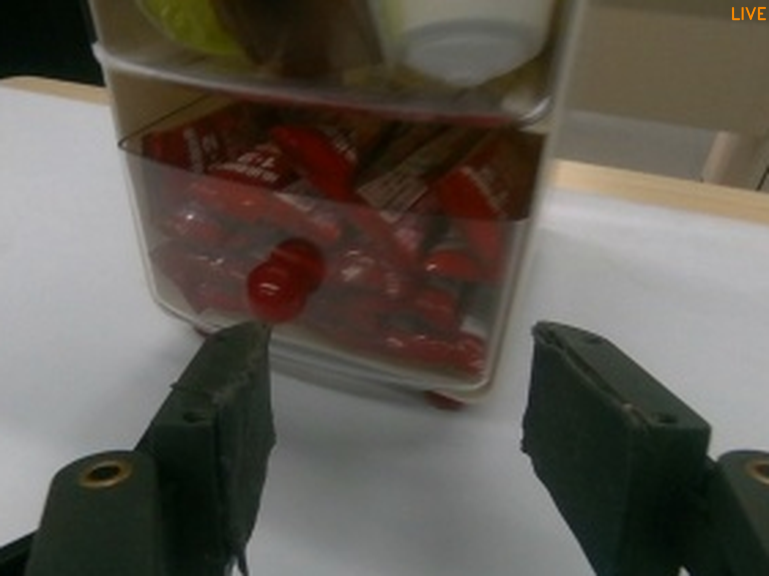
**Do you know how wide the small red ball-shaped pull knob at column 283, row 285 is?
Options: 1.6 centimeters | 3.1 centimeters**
1.6 centimeters

